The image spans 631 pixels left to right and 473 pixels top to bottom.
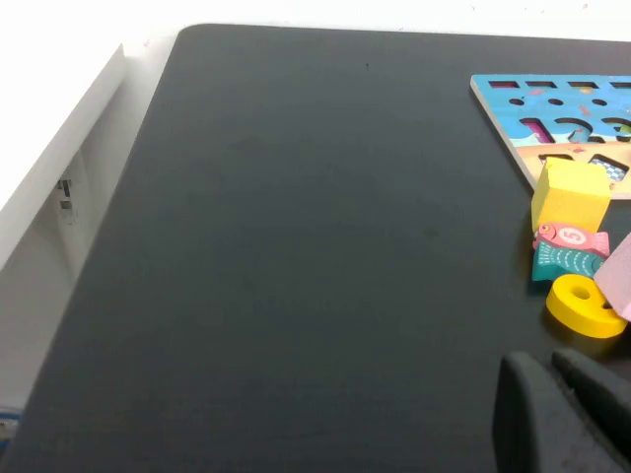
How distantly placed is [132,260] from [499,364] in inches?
7.74

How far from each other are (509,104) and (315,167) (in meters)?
0.196

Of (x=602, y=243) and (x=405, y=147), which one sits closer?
(x=602, y=243)

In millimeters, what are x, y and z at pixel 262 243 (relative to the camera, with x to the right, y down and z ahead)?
(-32, 1, 345)

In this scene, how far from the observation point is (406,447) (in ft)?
0.813

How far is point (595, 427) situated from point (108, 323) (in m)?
0.247

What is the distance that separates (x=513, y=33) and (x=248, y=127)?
35.9 cm

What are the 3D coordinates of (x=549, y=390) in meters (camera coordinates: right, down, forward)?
(0.036, 0.023, 0.094)

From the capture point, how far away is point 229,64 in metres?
0.540

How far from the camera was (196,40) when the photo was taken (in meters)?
0.579

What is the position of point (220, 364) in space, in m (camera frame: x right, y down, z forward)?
(-0.045, 0.056, 0.275)

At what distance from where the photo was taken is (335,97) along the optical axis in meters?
0.503

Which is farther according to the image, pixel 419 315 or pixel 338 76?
pixel 338 76

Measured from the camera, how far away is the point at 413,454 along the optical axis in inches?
9.67

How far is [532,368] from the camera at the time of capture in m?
0.103

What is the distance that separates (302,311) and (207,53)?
341mm

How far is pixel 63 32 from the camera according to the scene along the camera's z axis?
622 mm

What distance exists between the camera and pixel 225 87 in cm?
50.3

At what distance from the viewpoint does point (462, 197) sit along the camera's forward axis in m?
0.397

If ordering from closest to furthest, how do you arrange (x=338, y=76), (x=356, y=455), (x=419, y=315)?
(x=356, y=455) → (x=419, y=315) → (x=338, y=76)

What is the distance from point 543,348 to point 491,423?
0.189 feet

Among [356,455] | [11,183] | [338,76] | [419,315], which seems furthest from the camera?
[338,76]
